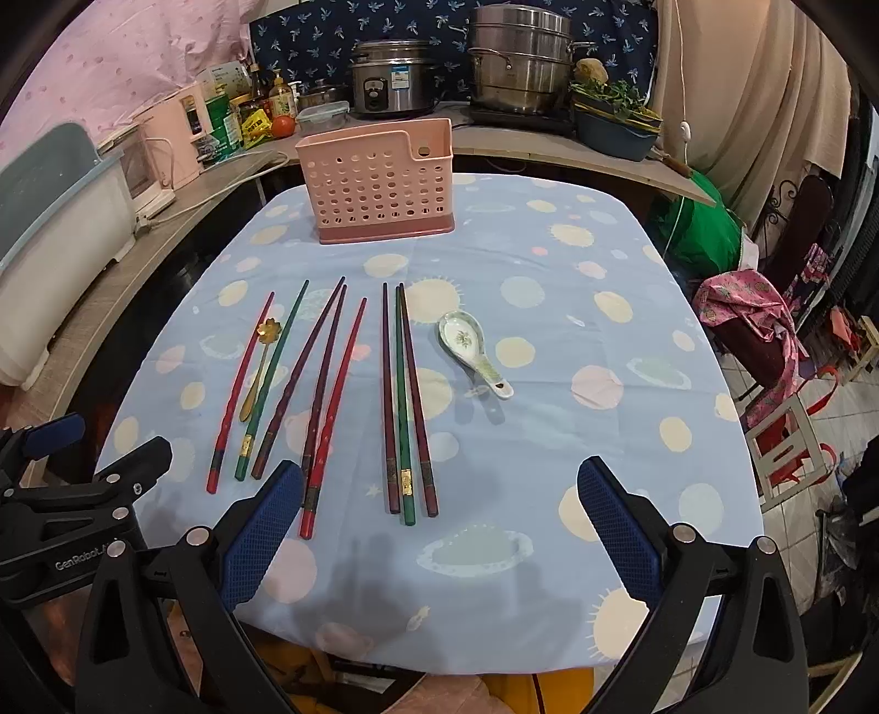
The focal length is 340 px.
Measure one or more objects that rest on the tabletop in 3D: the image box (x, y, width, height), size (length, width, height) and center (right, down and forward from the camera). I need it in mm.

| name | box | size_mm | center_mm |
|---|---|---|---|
| white ceramic spoon | [438, 310, 76, 90] | [108, 39, 29] | [30, -9, 285] |

